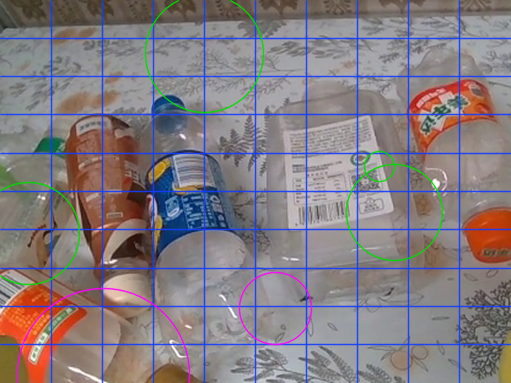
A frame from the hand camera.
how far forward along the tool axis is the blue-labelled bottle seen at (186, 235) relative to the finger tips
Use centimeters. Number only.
17.3

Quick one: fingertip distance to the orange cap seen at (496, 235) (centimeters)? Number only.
20.5

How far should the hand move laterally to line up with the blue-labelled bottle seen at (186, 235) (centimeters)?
left by 4.2

